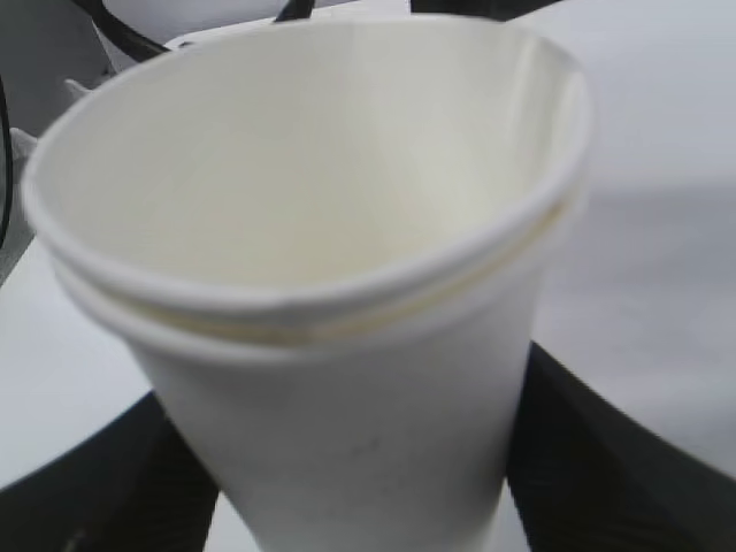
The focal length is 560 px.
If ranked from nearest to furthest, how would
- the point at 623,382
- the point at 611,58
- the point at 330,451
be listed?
the point at 330,451 < the point at 623,382 < the point at 611,58

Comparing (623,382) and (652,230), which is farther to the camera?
(652,230)

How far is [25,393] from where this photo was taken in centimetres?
26.6

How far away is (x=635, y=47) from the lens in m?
0.423

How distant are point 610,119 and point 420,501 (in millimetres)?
329

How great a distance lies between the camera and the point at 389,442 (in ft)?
0.235

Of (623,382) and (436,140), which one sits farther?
(623,382)

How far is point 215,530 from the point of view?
0.194 m

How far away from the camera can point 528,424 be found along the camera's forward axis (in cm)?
10.1

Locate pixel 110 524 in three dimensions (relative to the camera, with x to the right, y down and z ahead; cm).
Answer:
(-2.9, 3.0, 6.3)

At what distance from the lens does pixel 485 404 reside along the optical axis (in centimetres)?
8.0

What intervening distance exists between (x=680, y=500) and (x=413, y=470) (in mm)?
32

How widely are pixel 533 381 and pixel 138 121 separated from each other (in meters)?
0.079

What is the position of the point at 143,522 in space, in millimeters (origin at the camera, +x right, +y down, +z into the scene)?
(-29, 34, 72)

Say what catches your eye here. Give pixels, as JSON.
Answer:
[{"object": "cup", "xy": [334, 346]}]

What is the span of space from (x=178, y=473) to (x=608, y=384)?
0.565 feet

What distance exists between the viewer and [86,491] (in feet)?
0.223

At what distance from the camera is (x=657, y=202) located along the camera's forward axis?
286 mm
